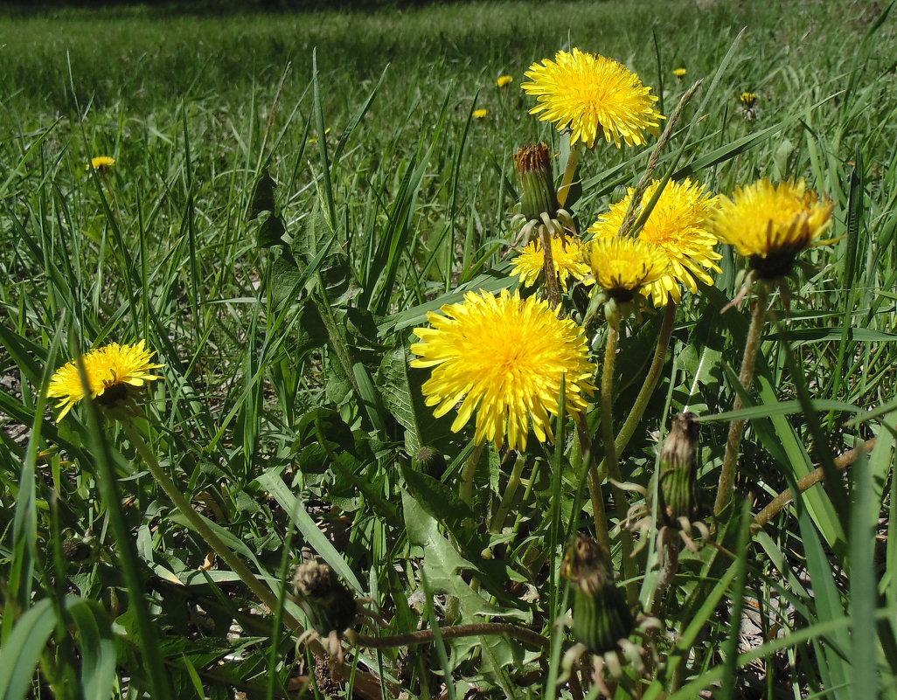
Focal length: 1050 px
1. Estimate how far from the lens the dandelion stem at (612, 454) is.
Its depth is about 26.1 centimetres.
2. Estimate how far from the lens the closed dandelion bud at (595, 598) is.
Its depth is about 20.4 centimetres.
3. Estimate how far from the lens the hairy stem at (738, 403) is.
Its depth is about 24.7 centimetres.
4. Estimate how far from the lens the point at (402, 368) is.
Its depth is about 30.5 centimetres.
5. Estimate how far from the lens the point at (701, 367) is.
Its depth is about 33.4 centimetres.
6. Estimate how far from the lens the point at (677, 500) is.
Its depth is about 22.5 centimetres.
